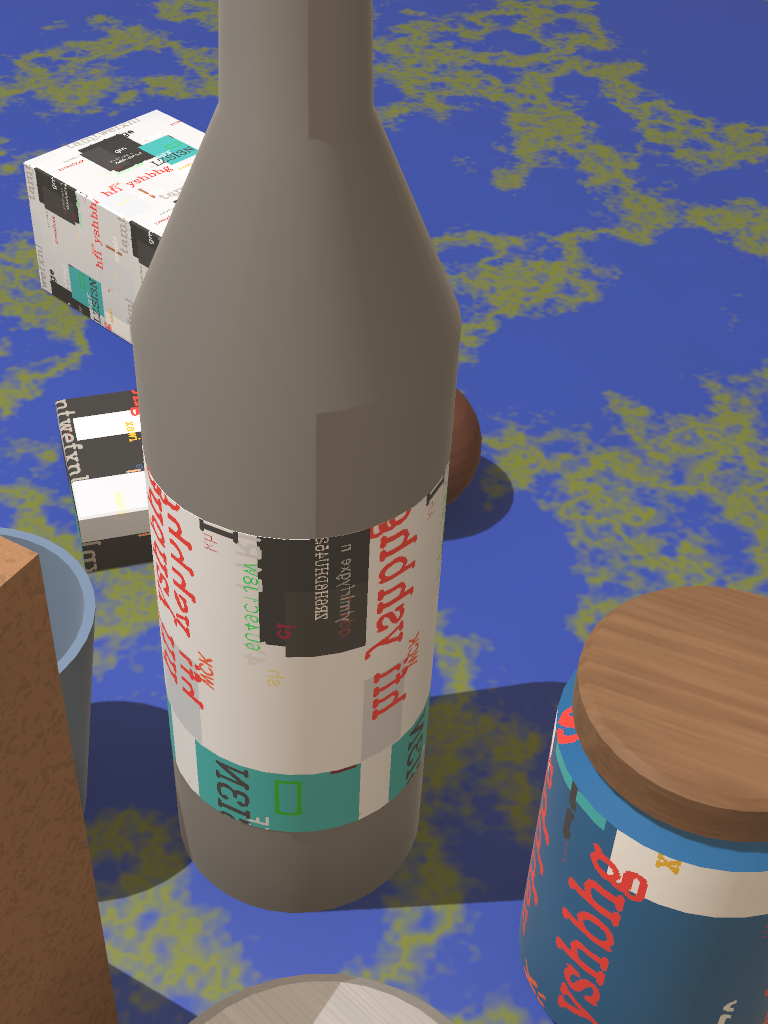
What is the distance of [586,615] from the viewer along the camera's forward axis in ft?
1.70

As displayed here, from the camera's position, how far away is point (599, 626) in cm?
34.6

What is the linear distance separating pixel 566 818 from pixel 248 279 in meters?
0.15

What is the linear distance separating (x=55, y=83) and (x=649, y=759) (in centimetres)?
65.9

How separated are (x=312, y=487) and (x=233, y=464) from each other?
0.059 feet

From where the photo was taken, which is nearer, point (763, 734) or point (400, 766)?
point (763, 734)

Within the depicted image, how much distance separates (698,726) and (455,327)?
0.350 feet

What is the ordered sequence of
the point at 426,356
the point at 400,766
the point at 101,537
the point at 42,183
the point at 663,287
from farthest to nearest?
the point at 663,287
the point at 42,183
the point at 101,537
the point at 400,766
the point at 426,356

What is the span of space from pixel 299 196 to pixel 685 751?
0.15 metres

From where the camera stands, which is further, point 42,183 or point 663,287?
point 663,287

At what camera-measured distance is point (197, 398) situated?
0.30 m

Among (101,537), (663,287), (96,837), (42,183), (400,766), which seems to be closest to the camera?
(400,766)

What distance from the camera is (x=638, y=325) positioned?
0.66 meters

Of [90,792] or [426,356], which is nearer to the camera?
[426,356]

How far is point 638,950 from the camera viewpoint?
0.34 meters

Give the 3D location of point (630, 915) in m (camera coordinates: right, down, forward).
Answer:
(0.059, 0.097, 0.339)

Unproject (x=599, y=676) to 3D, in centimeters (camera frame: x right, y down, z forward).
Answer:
(5.1, 3.9, 33.3)

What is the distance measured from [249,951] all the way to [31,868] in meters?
0.18

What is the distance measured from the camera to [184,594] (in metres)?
0.35

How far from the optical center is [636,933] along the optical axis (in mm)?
342

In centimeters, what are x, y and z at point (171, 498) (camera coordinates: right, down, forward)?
(-5.0, -0.3, 32.9)

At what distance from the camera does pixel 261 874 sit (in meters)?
0.41

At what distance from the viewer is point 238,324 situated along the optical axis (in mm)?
292
